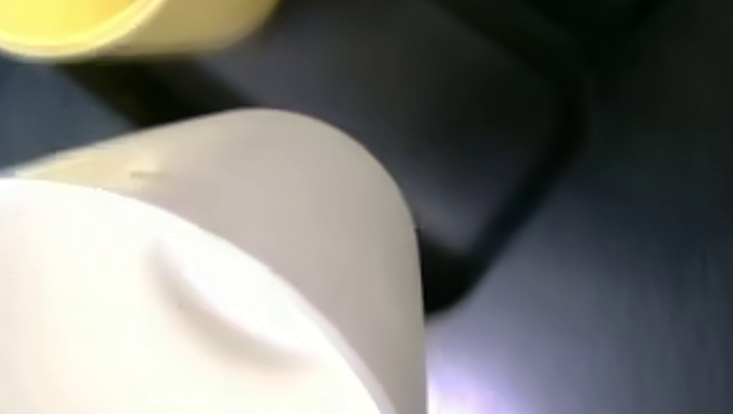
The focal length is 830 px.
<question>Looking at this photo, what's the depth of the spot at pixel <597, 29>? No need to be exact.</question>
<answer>Around 24 centimetres.</answer>
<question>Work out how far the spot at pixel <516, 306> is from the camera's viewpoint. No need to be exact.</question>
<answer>Around 26 centimetres.</answer>
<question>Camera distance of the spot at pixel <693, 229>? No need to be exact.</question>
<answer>Around 25 centimetres.</answer>
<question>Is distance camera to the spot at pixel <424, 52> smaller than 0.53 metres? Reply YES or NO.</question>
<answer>YES.</answer>
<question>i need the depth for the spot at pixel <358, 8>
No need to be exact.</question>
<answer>Around 26 centimetres.</answer>
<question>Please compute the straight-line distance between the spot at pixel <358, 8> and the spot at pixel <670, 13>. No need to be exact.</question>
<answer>Around 9 centimetres.</answer>
